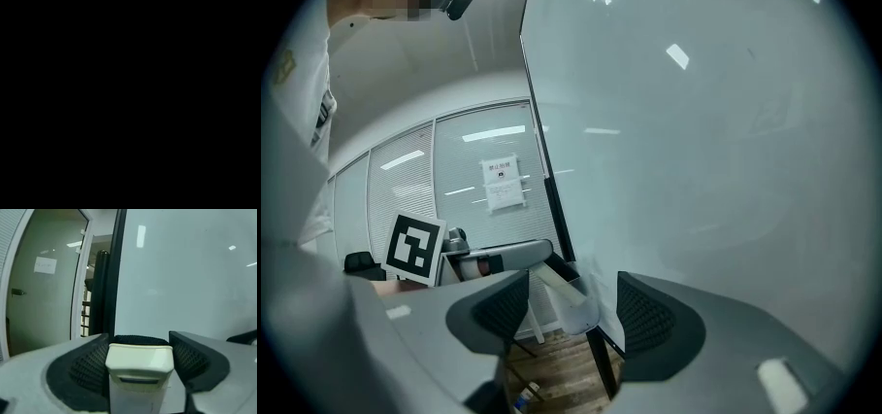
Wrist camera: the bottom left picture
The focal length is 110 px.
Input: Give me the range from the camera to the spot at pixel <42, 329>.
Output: 114.4 centimetres
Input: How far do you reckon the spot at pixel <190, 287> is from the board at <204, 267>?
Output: 4.8 centimetres
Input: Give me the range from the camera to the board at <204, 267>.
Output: 14.6 centimetres
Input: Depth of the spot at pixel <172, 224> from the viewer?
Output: 14.2 centimetres
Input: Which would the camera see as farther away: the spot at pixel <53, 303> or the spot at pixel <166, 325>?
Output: The spot at pixel <53, 303>
